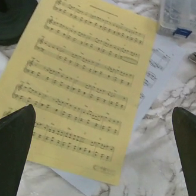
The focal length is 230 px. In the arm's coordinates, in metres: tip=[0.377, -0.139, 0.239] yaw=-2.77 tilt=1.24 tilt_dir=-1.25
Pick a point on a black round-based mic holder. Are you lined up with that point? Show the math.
Black round-based mic holder: pixel (0, 14)
Where the gripper would land, going straight down: (86, 146)
Offset right in the picture ≈ -0.149 m
Offset up in the picture ≈ 0.204 m
Picture right, in the arm's axes = (cos(yaw), sin(yaw)) = (cos(-2.77), sin(-2.77)) = (-0.932, -0.363)
Picture up, in the arm's axes = (-sin(yaw), cos(yaw)) = (0.363, -0.932)
Move = offset right × picture right + offset up × picture up = -0.149 × (-0.932, -0.363) + 0.204 × (0.363, -0.932) = (0.213, -0.136) m
New position = tip + move = (0.377, -0.139) + (0.213, -0.136) = (0.590, -0.275) m
Length of the move = √(0.213² + (-0.136)²) = 0.253 m
Lined up (within 0.02 m)? 0.253 ≥ 0.02, so no
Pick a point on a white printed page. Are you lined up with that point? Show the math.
White printed page: pixel (159, 66)
Where the gripper would land, going straight down: (86, 146)
Offset right in the picture ≈ 0.124 m
Offset up in the picture ≈ 0.142 m
Picture right, in the arm's axes = (cos(yaw), sin(yaw)) = (cos(-2.77), sin(-2.77)) = (-0.932, -0.363)
Picture up, in the arm's axes = (-sin(yaw), cos(yaw)) = (0.363, -0.932)
Move = offset right × picture right + offset up × picture up = 0.124 × (-0.932, -0.363) + 0.142 × (0.363, -0.932) = (-0.064, -0.177) m
New position = tip + move = (0.377, -0.139) + (-0.064, -0.177) = (0.313, -0.316) m
Length of the move = √((-0.064)² + (-0.177)²) = 0.188 m
Lined up (within 0.02 m)? 0.188 ≥ 0.02, so no
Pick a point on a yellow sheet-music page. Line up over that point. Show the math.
Yellow sheet-music page: pixel (79, 77)
Where the gripper would land, going straight down: (86, 146)
Offset right in the picture ≈ -0.016 m
Offset up in the picture ≈ 0.107 m
Picture right, in the arm's axes = (cos(yaw), sin(yaw)) = (cos(-2.77), sin(-2.77)) = (-0.932, -0.363)
Picture up, in the arm's axes = (-sin(yaw), cos(yaw)) = (0.363, -0.932)
Move = offset right × picture right + offset up × picture up = -0.016 × (-0.932, -0.363) + 0.107 × (0.363, -0.932) = (0.054, -0.094) m
New position = tip + move = (0.377, -0.139) + (0.054, -0.094) = (0.431, -0.233) m
Length of the move = √(0.054² + (-0.094)²) = 0.108 m
Lined up before the move (within 0.02 m)? 0.108 ≥ 0.02, so no
